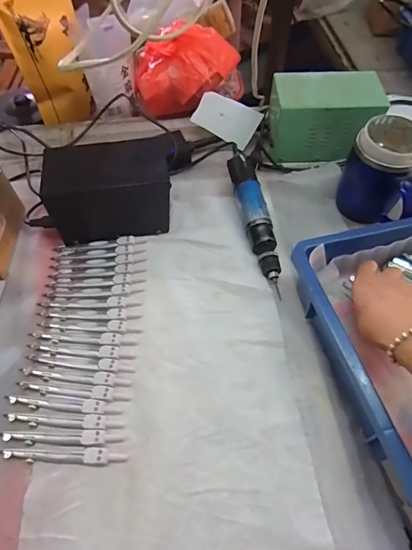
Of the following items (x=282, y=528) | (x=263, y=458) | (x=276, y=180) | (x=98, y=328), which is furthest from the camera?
(x=276, y=180)

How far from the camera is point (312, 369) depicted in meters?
0.424

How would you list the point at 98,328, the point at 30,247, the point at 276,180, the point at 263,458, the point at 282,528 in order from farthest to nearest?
the point at 276,180, the point at 30,247, the point at 98,328, the point at 263,458, the point at 282,528

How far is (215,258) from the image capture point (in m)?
0.511

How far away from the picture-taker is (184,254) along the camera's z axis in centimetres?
51.8

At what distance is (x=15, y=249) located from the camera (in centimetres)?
52.5

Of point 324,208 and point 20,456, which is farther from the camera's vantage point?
point 324,208

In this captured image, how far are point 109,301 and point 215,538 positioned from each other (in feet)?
0.916

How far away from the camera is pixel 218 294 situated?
0.478m

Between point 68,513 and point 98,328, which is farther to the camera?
point 98,328

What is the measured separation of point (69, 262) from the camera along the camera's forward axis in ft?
1.676

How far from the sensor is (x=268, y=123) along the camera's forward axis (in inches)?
24.77

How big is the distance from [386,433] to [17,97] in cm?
96.4

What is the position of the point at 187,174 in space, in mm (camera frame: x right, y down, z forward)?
(-29, -161, 593)

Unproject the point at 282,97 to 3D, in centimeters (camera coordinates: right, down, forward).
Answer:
(11.5, -26.6, 55.5)

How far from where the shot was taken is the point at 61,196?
44.8 cm

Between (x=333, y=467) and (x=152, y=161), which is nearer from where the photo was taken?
(x=333, y=467)

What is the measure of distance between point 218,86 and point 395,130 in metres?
0.333

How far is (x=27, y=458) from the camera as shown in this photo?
14.81 inches

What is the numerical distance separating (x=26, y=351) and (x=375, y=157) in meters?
0.486

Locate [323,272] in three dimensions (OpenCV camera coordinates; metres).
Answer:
(0.148, -0.003, 0.463)

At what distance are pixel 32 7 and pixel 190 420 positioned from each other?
669 millimetres

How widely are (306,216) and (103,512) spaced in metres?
0.455
